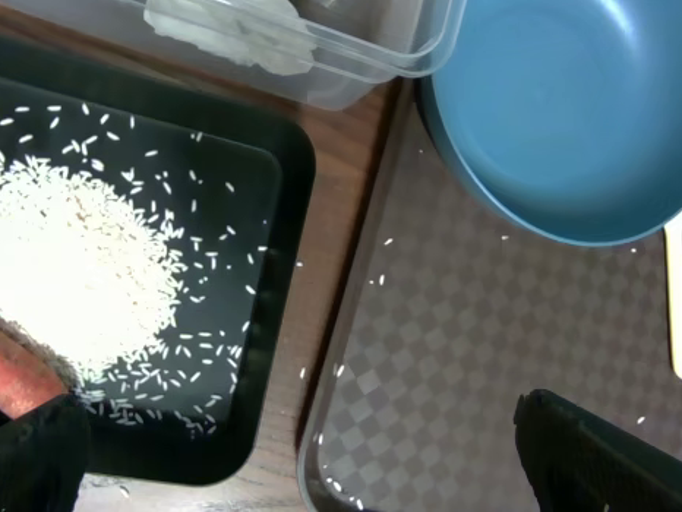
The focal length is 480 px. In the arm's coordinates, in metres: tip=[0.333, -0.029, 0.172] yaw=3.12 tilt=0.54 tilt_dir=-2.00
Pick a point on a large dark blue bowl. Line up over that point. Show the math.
Large dark blue bowl: pixel (577, 97)
Going straight down, the gripper lands at: (223, 318)
Error right in the picture ≈ 0.233 m
Error up in the picture ≈ 0.146 m
Picture right, in the arm's axes = (cos(yaw), sin(yaw)) = (cos(3.12), sin(3.12)) = (-1.000, 0.022)
Picture up, in the arm's axes = (-sin(yaw), cos(yaw)) = (-0.022, -1.000)
Move = error right × picture right + error up × picture up = 0.233 × (-1.000, 0.022) + 0.146 × (-0.022, -1.000) = (-0.236, -0.141) m
New position = tip + move = (0.333, -0.029) + (-0.236, -0.141) = (0.097, -0.170) m
Length of the move = √((-0.236)² + (-0.141)²) = 0.275 m
Lined up before moving (within 0.02 m)? 0.275 ≥ 0.02, so no
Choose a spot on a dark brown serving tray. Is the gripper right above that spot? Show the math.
Dark brown serving tray: pixel (505, 313)
Going straight down, the gripper lands at: (223, 318)
Error right in the picture ≈ 0.181 m
Error up in the picture ≈ 0.001 m
Picture right, in the arm's axes = (cos(yaw), sin(yaw)) = (cos(3.12), sin(3.12)) = (-1.000, 0.022)
Picture up, in the arm's axes = (-sin(yaw), cos(yaw)) = (-0.022, -1.000)
Move = error right × picture right + error up × picture up = 0.181 × (-1.000, 0.022) + 0.001 × (-0.022, -1.000) = (-0.181, 0.003) m
New position = tip + move = (0.333, -0.029) + (-0.181, 0.003) = (0.152, -0.026) m
Length of the move = √((-0.181)² + 0.003²) = 0.181 m
Lined up (within 0.02 m)? 0.181 ≥ 0.02, so no
